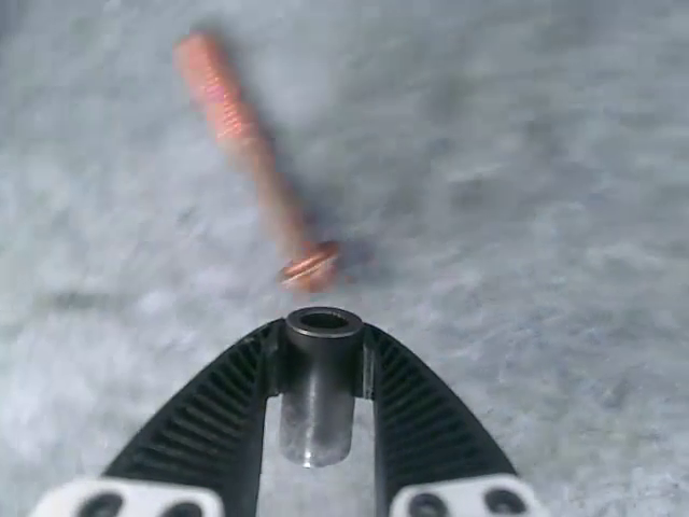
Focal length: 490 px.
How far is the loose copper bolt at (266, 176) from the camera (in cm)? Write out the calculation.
Physical span ≈ 7.9 cm
Edge pixels: (195, 32), (322, 288)
Apparent span = √((322 − 195)² + (288 − 32)²) = 286 px
Depth = focal length × physical span ÷ apparent span = 490 × 7.9 ÷ 286 = 13.5 cm
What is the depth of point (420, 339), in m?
0.159
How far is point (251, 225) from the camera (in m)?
0.147
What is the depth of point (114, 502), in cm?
7.1
